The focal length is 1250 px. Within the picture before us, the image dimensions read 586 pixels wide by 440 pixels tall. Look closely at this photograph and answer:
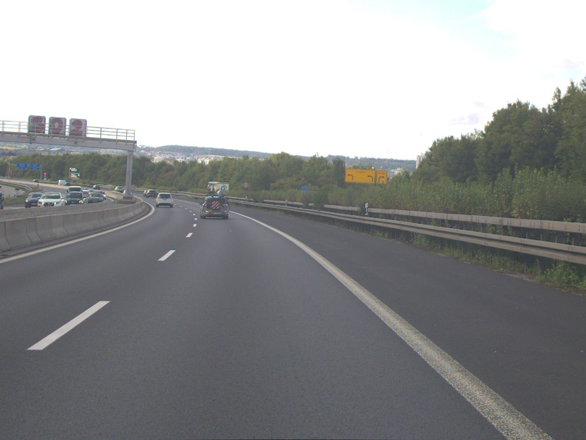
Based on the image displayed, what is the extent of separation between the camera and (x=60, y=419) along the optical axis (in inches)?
341

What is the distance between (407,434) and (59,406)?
2.70m

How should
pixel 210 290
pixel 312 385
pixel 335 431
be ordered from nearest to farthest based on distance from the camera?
pixel 335 431
pixel 312 385
pixel 210 290

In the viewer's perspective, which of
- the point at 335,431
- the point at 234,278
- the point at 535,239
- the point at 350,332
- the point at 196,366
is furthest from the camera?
the point at 535,239

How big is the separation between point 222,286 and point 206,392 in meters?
11.5

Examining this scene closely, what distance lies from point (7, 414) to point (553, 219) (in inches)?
816

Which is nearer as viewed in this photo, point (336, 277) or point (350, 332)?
point (350, 332)

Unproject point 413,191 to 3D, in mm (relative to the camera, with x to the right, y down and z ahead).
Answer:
(4931, -1156, 51297)

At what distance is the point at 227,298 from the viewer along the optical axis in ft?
61.9

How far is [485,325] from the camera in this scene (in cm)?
1490

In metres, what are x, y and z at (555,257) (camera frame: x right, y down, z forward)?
(5.62, 0.79, 26.92)

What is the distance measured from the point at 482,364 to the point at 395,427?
346cm

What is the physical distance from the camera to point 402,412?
8.99 metres

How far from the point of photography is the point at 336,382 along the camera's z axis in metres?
10.4

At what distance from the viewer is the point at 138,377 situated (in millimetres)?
10688

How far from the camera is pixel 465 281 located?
2328 cm

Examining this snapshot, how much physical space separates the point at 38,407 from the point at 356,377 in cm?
290

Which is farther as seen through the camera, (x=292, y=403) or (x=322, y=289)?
(x=322, y=289)

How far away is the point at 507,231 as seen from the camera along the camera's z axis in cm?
3229

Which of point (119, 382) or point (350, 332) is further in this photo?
point (350, 332)

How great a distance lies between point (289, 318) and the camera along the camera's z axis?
1605 centimetres

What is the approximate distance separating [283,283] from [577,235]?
840cm

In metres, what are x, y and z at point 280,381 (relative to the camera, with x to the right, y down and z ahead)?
(-0.11, 1.34, 10.52)
